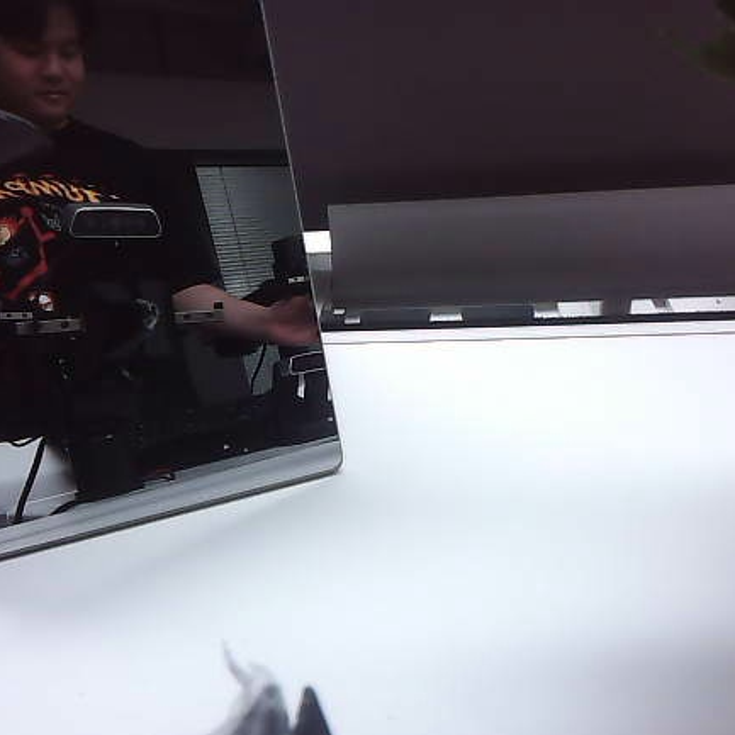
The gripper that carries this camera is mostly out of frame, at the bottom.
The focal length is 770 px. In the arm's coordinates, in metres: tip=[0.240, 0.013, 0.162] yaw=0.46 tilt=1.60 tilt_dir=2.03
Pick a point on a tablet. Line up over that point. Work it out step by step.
Tablet: pixel (94, 325)
Spot straight below the gripper: below the picture
Offset right in the picture: about -0.106 m
Offset up in the picture: about 0.230 m
Picture right, in the arm's axes = (cos(yaw), sin(yaw)) = (cos(0.46), sin(0.46)) = (0.896, 0.444)
Picture up, in the arm's axes = (-sin(yaw), cos(yaw)) = (-0.444, 0.896)
Move = offset right * picture right + offset up * picture up = -0.106 * (0.896, 0.444) + 0.230 * (-0.444, 0.896) = (-0.197, 0.159) m
Target = tip + move = (0.240, 0.013) + (-0.197, 0.159) = (0.043, 0.172) m
Distance to move = sqrt((-0.197)^2 + 0.159^2) = 0.253 m
Lined up to begin with (within 0.02 m)? 0.253 >= 0.02, so no
